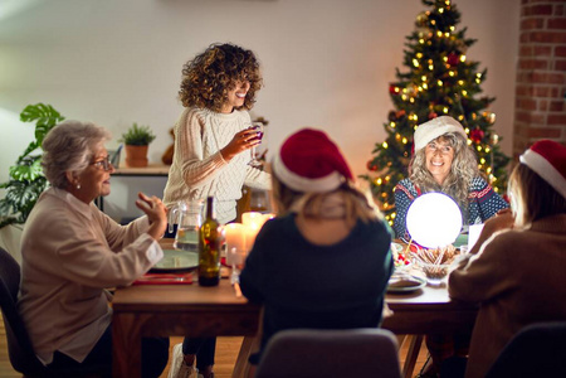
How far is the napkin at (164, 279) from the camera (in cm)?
228.5
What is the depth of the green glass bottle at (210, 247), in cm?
226.6
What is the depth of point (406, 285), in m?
2.27
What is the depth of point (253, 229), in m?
2.39
